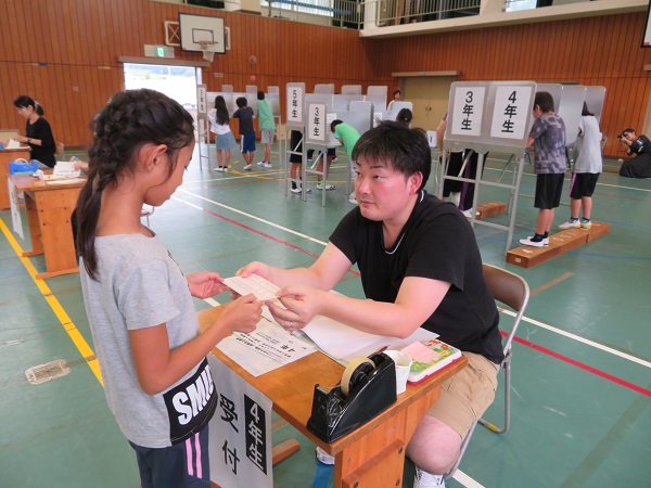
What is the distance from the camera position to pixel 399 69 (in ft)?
57.0

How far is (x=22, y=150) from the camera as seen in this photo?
5871mm

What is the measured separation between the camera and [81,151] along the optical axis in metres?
12.4

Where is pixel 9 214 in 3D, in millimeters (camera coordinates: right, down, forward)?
(-4239, -400, 5938)

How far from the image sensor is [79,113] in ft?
41.2

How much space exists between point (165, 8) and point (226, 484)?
14713 millimetres

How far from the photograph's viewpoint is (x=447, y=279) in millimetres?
1400

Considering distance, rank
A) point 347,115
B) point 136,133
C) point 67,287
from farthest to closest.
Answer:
1. point 347,115
2. point 67,287
3. point 136,133

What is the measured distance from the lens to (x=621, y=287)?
4020 millimetres

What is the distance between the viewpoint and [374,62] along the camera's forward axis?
18094 millimetres

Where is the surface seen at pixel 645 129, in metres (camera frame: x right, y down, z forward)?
(8.59, -3.08, 11.91)

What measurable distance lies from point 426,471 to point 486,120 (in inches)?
163

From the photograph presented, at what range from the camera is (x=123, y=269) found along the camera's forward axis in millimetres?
948

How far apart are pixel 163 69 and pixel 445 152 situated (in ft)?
38.7

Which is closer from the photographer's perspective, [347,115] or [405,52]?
[347,115]

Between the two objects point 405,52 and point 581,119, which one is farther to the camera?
point 405,52

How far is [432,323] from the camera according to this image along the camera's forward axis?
1.64m

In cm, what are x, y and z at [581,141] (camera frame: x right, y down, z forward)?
(308, -124, 534)

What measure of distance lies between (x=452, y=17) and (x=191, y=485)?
17.4 metres

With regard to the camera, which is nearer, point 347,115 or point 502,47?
point 347,115

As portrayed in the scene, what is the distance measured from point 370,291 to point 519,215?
5477mm

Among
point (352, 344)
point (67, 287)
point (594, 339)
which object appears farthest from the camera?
point (67, 287)

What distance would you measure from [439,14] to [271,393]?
54.5 ft
